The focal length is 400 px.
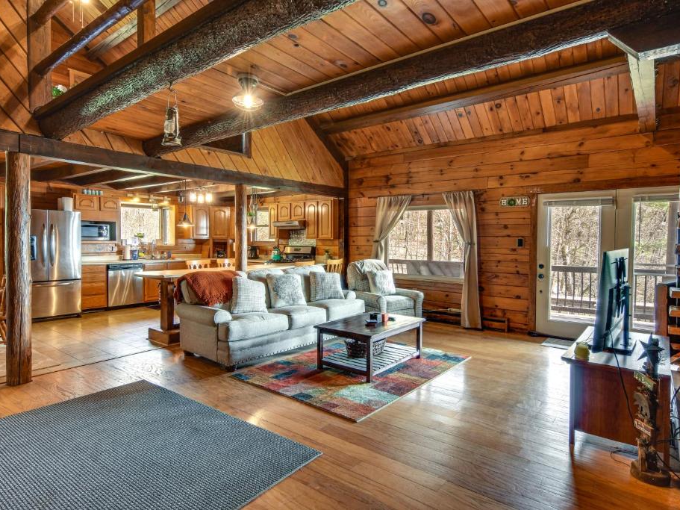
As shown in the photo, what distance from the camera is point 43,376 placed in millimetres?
3888

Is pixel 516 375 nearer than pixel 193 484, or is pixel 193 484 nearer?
pixel 193 484

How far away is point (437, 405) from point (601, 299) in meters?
1.53

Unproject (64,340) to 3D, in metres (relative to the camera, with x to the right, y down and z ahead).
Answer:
(-3.62, 1.12, 5.25)

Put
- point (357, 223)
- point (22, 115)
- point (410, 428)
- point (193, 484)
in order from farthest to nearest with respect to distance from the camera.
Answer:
point (357, 223) → point (22, 115) → point (410, 428) → point (193, 484)

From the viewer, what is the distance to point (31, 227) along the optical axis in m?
6.05

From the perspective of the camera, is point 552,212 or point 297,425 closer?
point 297,425

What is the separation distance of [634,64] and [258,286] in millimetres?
3997

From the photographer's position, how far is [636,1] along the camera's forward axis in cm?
212

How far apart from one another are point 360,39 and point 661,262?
4.31 m

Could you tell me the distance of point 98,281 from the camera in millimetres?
7172

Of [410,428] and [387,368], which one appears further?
[387,368]

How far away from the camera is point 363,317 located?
14.5 ft

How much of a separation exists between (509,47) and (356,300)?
375 cm

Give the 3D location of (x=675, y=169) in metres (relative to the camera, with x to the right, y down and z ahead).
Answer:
(3.89, -0.99, 4.65)

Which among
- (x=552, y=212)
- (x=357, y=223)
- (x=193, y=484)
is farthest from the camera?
(x=357, y=223)

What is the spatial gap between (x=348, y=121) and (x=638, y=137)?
4.12 meters

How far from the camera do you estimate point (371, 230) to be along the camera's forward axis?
7379 millimetres

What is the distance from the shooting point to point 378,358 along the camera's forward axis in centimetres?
423

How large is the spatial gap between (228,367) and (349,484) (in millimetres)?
2179

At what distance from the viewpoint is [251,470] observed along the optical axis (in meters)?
2.33

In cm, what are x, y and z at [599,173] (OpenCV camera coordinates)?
(331, -104, 511)

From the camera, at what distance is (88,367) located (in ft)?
13.7
